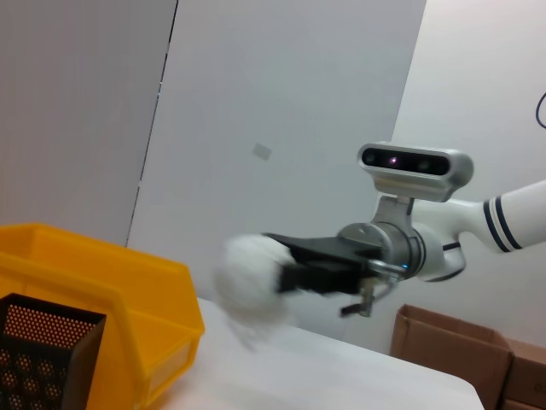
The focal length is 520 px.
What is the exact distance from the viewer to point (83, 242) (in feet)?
1.874

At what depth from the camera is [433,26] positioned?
2.693 m

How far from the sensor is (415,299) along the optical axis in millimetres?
3053

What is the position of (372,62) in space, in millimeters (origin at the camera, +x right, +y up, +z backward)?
(172, 237, -857)

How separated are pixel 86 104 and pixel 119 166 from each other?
0.152 metres

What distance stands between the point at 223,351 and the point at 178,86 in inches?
18.69

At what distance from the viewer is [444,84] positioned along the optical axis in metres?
2.702

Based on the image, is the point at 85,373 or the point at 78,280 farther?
the point at 78,280

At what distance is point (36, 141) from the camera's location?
637mm

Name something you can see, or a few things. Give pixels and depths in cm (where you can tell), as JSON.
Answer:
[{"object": "paper ball", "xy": [249, 277]}, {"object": "mesh pen holder", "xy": [43, 350]}, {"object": "yellow trash can", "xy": [101, 291], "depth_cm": 41.6}]

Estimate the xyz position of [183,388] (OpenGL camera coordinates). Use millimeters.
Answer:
(-87, -189, -548)

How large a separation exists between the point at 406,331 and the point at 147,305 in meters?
2.445

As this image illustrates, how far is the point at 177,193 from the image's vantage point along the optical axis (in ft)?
3.029

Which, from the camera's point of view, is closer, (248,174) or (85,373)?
(85,373)

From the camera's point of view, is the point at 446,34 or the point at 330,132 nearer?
the point at 330,132

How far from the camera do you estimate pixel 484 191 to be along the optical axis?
2.710 metres

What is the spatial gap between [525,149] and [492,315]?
3.191 feet

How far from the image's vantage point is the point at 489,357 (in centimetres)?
265.3
